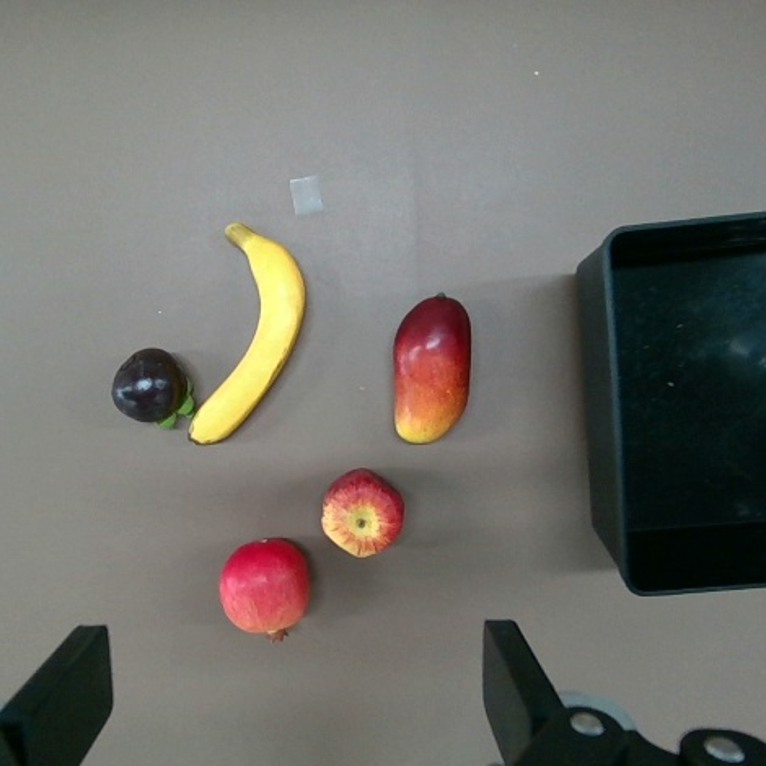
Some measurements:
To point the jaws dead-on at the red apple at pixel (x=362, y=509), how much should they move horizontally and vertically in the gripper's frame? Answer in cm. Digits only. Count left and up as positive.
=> -2.7, -5.8
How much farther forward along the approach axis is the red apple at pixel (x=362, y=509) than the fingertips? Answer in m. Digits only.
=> 0.344
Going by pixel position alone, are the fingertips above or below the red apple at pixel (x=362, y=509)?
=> below
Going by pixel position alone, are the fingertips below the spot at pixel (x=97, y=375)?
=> yes
